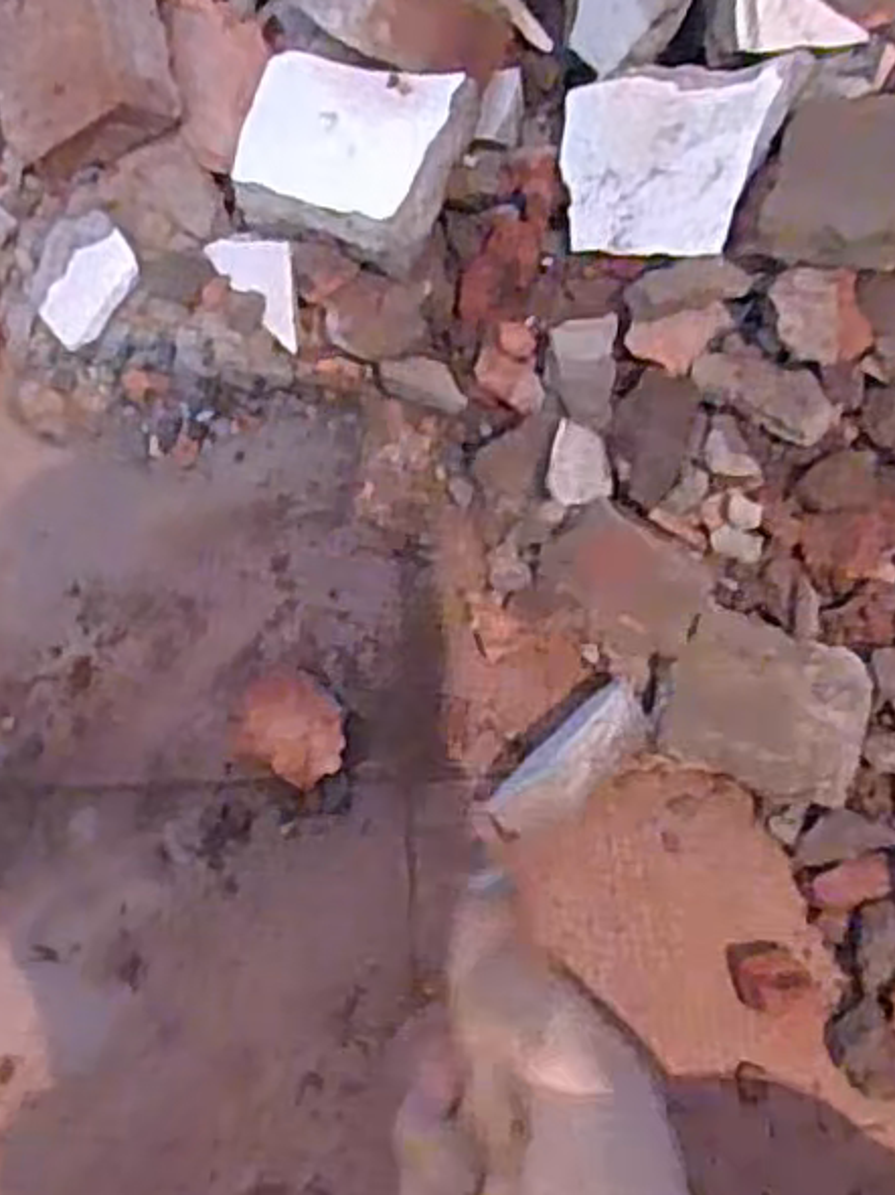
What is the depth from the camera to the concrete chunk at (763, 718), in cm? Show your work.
Edge pixels: (660, 674), (864, 742)
Actual span across the line of sight ≈ 9.9 cm
Span in the image = √((864 − 660)² + (742 − 674)²) = 215 px
Focal length ≈ 1210 px
Depth = focal length × actual span / span in the image = 1210 × 9.9 / 215 = 55.7 cm
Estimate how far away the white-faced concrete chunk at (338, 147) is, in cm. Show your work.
Edge pixels: (244, 117), (448, 179)
Actual span across the line of sight ≈ 10.0 cm
Span in the image = √((448 − 244)² + (179 − 117)²) = 213 px
Depth = focal length × actual span / span in the image = 1210 × 10.0 / 213 = 56.8 cm
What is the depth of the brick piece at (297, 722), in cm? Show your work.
Edge pixels: (297, 668), (297, 789)
Actual span across the line of sight ≈ 5.6 cm
Span in the image = 789 − 668 = 121 px
Depth = focal length × actual span / span in the image = 1210 × 5.6 / 121 = 56.0 cm
